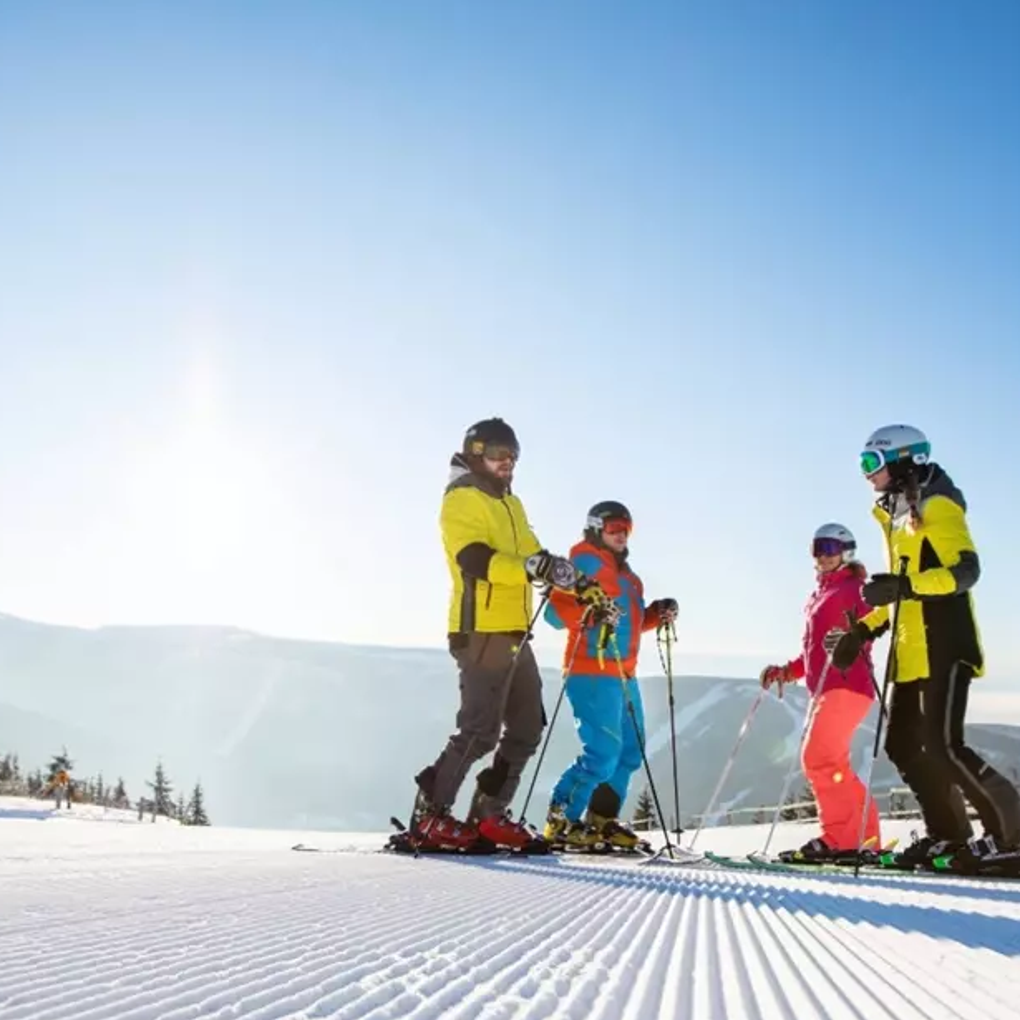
[request] At what distance from the camera does the ski boot located at (995, 861) appear (metres)? A rough figure will do. Format: JSON
[reply] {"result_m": 3.9}
[request] need distance the skier in yellow jacket located at (932, 662) to the ski located at (924, 873)
I need it in metres. A rough figure will do. Format: JSON
[reply] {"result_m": 0.7}
[request] Report the depth value at the black ski trousers located at (951, 762). I need it in metres. A rough figure will do. Format: JSON
[reply] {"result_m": 3.9}
[request] i need the depth for the ski located at (924, 873)
I need it in metres. A rough figure will do. Format: JSON
[reply] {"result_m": 4.1}
[request] Give me the depth of the skier in yellow jacket located at (932, 662). I need it in metres. A rough figure will do. Format: JSON
[reply] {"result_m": 3.9}
